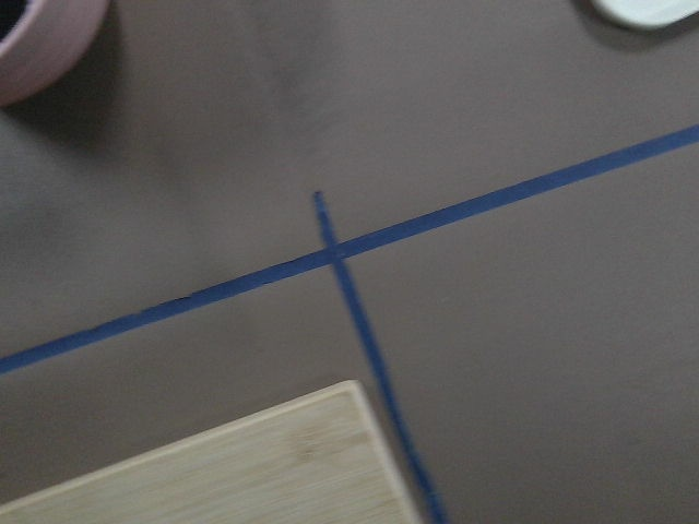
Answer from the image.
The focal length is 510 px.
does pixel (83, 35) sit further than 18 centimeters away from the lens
Yes

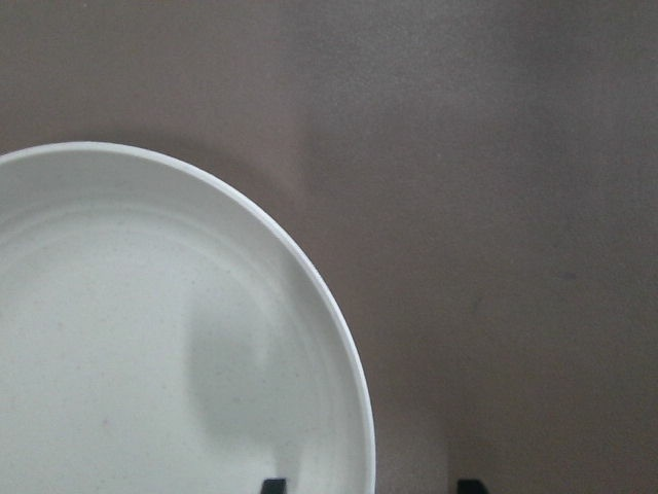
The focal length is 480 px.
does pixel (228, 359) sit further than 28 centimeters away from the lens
No

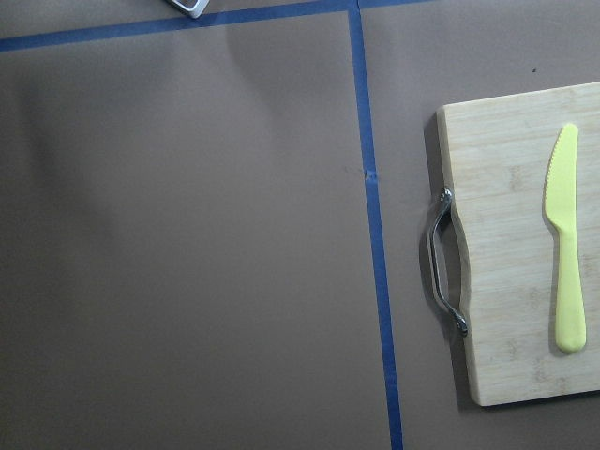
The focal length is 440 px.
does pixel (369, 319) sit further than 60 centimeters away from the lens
No

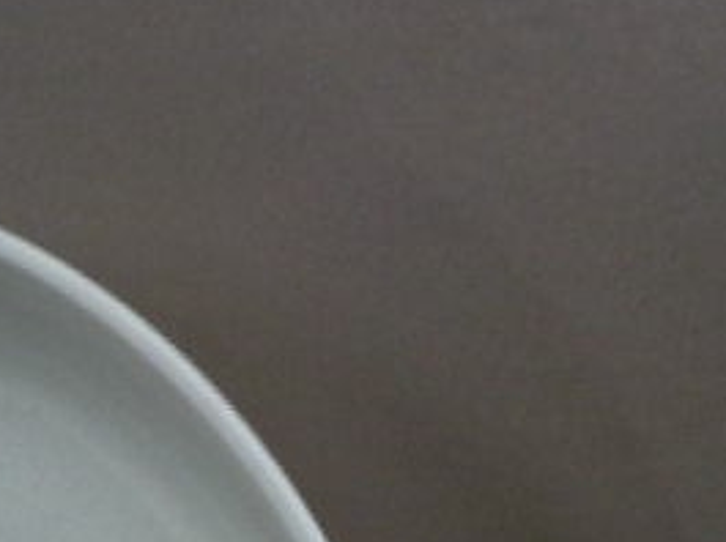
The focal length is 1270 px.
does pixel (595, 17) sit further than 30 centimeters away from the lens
No

